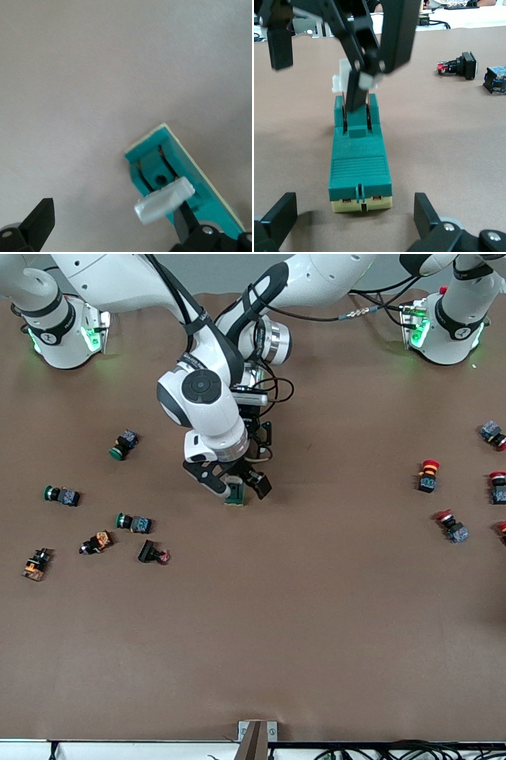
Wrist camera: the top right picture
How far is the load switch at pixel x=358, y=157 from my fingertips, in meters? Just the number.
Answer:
0.041
